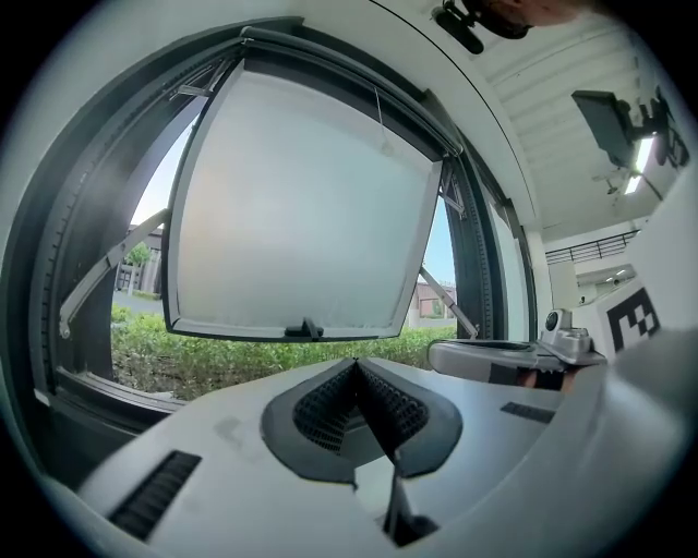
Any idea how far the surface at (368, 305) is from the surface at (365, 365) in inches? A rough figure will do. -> Straight line: 19 inches.
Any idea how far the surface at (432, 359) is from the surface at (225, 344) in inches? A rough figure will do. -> Straight line: 47 inches.
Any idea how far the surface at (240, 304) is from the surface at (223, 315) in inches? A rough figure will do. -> Straight line: 2 inches.
